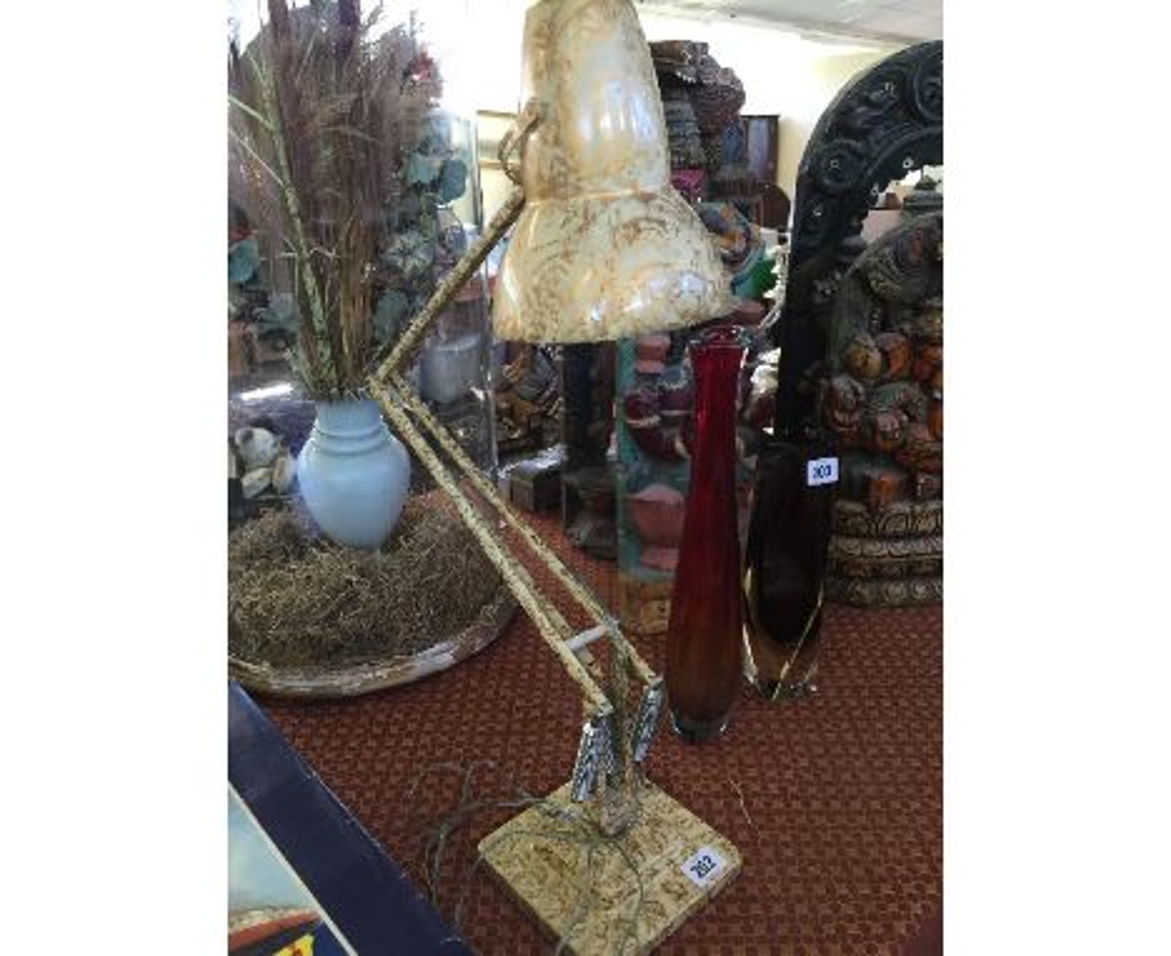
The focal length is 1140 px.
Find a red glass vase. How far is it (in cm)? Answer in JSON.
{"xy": [709, 554], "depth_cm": 104.4}
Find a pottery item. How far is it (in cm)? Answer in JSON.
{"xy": [354, 474], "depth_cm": 131.0}
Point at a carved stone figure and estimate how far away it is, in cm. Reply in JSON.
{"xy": [889, 411], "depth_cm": 131.7}
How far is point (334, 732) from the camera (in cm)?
115.6
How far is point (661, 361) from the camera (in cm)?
128.1
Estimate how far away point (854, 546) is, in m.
1.342
